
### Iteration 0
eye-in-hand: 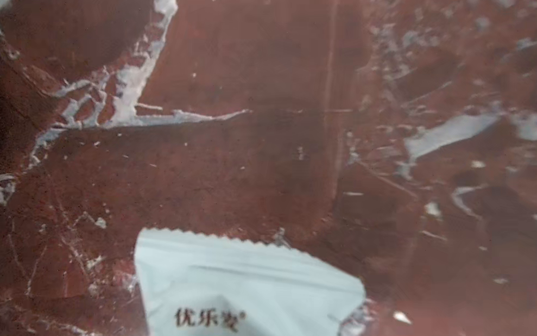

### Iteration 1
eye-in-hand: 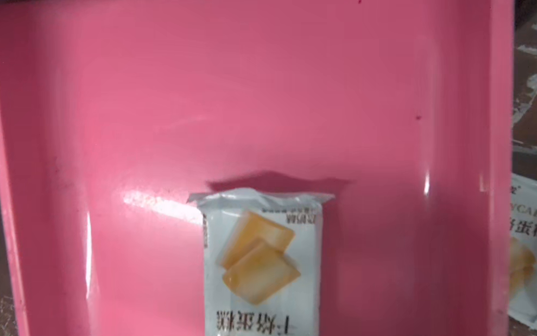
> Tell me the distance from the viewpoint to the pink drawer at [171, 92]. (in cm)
15.1cm
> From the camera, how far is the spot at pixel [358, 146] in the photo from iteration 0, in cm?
14.4cm
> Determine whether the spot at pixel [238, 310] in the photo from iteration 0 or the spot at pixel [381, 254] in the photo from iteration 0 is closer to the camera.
the spot at pixel [238, 310] in the photo from iteration 0
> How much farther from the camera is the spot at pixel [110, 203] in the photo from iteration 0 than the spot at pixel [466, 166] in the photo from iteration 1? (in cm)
2.4cm
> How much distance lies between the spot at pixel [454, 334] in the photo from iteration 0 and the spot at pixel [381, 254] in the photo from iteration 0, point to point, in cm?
3.9cm
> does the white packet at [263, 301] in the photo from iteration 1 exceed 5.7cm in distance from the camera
yes
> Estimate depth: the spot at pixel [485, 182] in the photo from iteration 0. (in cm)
14.4cm
